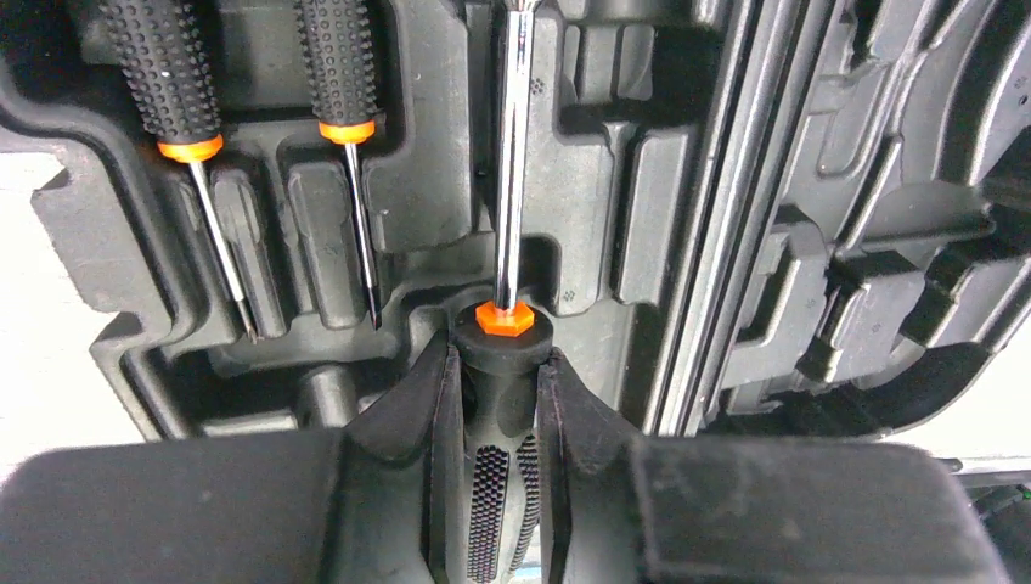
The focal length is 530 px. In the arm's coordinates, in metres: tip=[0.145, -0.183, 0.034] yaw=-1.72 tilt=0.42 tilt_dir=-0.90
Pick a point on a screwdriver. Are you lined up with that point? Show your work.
Screwdriver: at (152, 24)
Going straight down, the gripper lands at: (503, 356)
Error right in the picture ≈ -0.061 m
Error up in the picture ≈ 0.087 m
Picture right, in the arm's axes = (cos(yaw), sin(yaw)) = (cos(-1.72), sin(-1.72)) = (-0.149, -0.989)
Picture up, in the arm's axes = (-sin(yaw), cos(yaw)) = (0.989, -0.149)
Move = error right × picture right + error up × picture up = -0.061 × (-0.149, -0.989) + 0.087 × (0.989, -0.149) = (0.095, 0.047) m
Goal = tip + move = (0.145, -0.183) + (0.095, 0.047) = (0.240, -0.136) m
Length of the move = √(0.095² + 0.047²) = 0.106 m
Lined up (within 0.02 m)? 0.106 ≥ 0.02, so no
